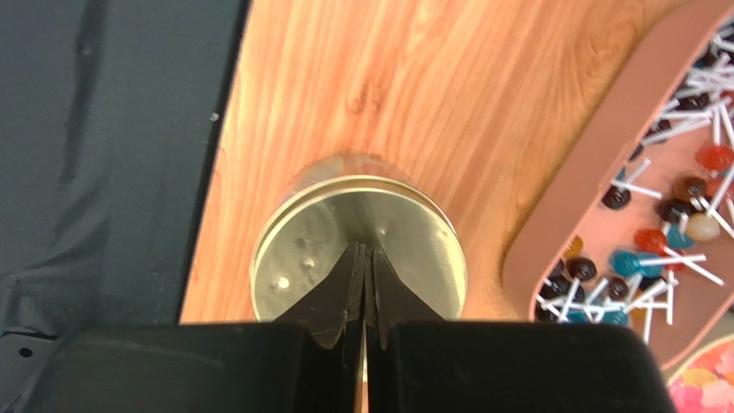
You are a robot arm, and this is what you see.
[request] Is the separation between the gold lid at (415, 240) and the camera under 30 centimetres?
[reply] Yes.
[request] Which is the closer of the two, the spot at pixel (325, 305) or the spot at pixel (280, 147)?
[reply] The spot at pixel (325, 305).
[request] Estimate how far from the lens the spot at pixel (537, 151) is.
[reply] Approx. 21.7 centimetres.
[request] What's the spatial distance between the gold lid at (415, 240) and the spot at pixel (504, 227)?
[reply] Approx. 10.0 centimetres.
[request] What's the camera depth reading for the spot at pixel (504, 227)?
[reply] Approx. 23.0 centimetres.
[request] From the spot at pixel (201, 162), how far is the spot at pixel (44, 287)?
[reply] Approx. 10.5 centimetres.
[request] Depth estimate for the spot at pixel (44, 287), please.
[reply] Approx. 20.9 centimetres.
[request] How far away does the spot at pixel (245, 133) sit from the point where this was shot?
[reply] Approx. 19.9 centimetres.
